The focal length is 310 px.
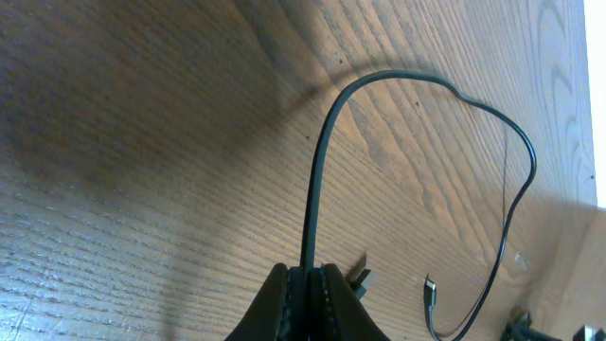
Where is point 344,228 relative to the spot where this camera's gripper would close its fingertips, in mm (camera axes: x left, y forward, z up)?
(-25, 95, -2)

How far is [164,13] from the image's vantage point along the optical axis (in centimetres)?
10.6

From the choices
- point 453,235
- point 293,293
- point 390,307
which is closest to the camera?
point 293,293

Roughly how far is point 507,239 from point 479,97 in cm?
23.5

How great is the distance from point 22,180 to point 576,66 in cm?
58.7

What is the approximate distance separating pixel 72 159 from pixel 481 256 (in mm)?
394

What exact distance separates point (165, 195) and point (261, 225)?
0.049 meters

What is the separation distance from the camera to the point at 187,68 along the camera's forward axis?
0.375 ft

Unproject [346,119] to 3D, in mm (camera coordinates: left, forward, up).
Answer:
(-23, 171, 28)

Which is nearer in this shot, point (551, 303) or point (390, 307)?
point (390, 307)

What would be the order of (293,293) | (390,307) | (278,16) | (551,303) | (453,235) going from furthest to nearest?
(551,303) > (453,235) > (390,307) > (278,16) > (293,293)

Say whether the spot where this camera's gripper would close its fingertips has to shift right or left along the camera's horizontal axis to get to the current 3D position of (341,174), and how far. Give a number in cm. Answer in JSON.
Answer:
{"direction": "right", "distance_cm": 2.2}

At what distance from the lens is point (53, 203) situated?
0.098 m

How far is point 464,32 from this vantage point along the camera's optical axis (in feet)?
0.744

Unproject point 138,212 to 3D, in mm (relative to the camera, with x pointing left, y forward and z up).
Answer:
(62, 115, -16)

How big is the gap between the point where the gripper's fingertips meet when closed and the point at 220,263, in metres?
0.061

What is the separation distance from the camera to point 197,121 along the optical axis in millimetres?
121

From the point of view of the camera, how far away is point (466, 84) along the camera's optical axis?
0.246 meters

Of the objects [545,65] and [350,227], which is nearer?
[350,227]

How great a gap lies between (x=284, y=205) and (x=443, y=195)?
16.6 centimetres

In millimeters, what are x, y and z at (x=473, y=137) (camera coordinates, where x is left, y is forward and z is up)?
(-152, 274, 30)

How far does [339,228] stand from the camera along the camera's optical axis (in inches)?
7.40

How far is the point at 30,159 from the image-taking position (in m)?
0.093

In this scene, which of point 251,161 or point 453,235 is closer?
point 251,161

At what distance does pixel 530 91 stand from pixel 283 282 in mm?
383

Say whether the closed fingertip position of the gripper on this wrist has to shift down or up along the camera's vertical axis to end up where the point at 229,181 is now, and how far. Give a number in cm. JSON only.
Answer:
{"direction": "up", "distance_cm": 2.9}

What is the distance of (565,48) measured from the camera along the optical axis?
0.380 m
